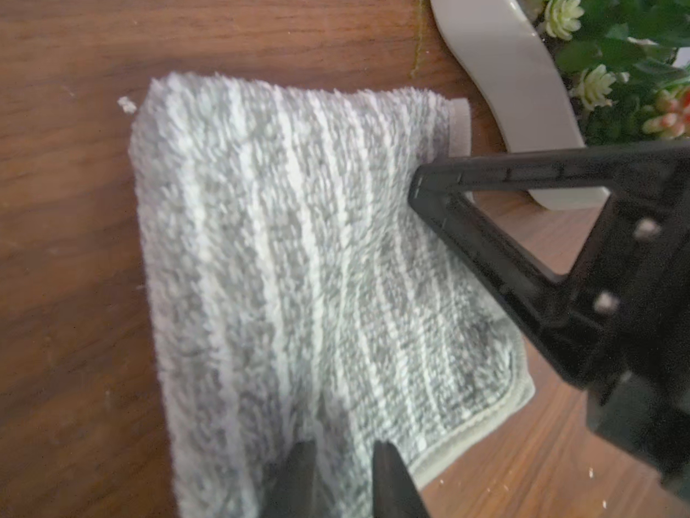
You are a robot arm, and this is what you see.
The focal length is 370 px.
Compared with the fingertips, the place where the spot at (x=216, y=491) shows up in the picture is lower.
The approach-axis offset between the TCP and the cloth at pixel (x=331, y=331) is 1 in.
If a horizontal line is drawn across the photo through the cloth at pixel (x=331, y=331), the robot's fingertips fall below it.
